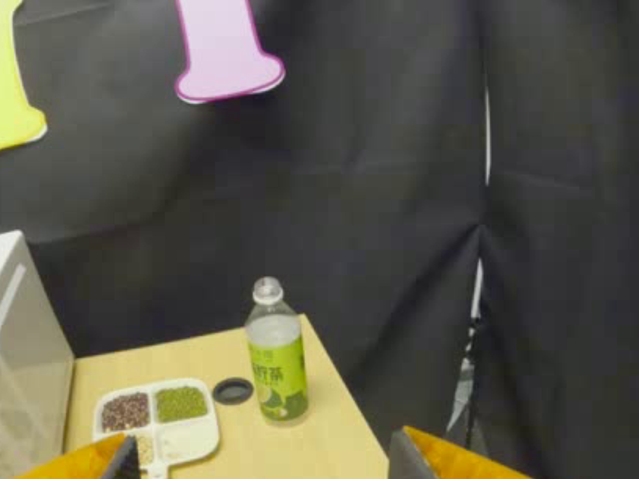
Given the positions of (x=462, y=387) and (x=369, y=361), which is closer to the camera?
(x=369, y=361)

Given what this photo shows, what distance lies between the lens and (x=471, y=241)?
100.5 cm

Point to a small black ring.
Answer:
(233, 391)

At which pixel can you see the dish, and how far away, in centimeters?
(160, 413), 59.2 centimeters

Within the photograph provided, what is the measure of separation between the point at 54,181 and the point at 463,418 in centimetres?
122.0

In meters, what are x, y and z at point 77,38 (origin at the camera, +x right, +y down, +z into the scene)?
(-0.352, -0.350, 0.634)

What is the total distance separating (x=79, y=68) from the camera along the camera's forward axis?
0.652m

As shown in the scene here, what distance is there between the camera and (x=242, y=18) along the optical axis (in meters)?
0.688

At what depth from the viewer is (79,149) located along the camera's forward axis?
0.698 metres

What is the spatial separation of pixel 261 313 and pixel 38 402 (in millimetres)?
297

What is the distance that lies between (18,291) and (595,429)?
0.994 m

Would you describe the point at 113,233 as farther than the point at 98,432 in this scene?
Yes

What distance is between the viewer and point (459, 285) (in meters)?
1.050

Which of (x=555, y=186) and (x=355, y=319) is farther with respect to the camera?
(x=355, y=319)

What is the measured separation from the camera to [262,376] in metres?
0.542

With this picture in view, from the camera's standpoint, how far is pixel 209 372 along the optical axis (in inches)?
27.03

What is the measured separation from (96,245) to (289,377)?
16.96 inches

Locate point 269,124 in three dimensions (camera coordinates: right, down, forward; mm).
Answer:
(-77, -208, 778)

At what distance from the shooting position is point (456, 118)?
2.842 ft
